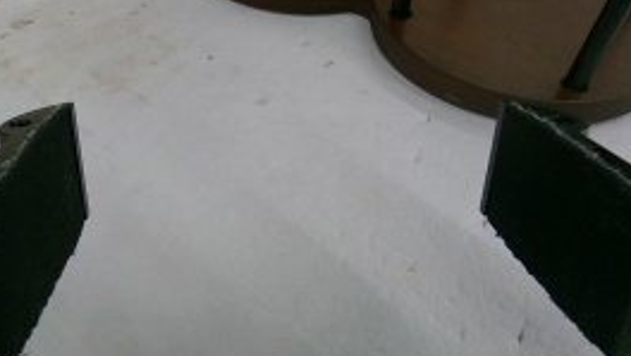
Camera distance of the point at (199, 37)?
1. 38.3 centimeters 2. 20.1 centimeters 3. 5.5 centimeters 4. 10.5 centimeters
2.
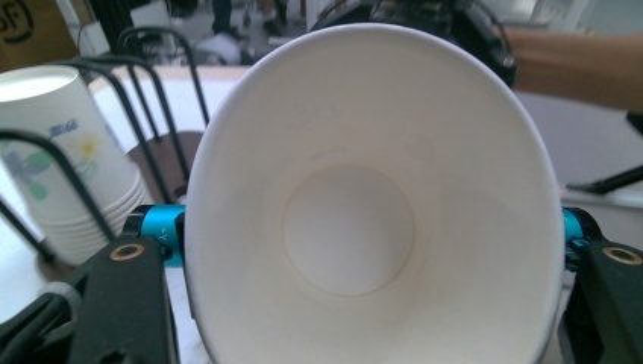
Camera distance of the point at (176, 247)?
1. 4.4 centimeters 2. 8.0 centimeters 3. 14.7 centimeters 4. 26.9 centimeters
2.
